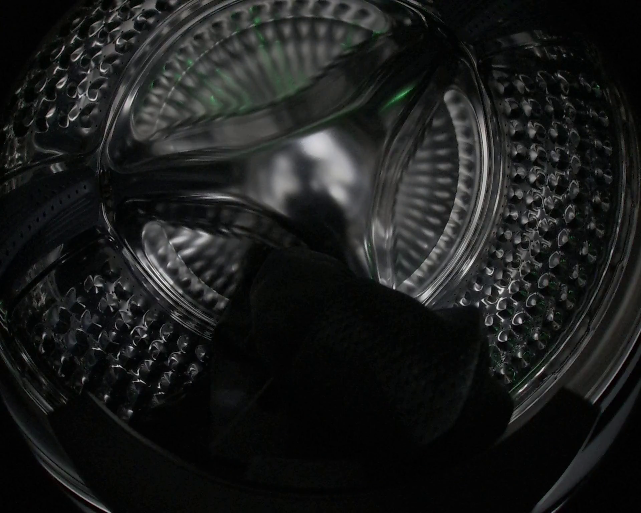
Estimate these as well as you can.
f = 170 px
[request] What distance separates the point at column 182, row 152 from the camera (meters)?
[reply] I'd say 0.113 m.
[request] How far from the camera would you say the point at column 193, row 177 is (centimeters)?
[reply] Maybe 12.0 cm.
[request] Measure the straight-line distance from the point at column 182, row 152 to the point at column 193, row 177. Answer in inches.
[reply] The distance is about 1.1 in.
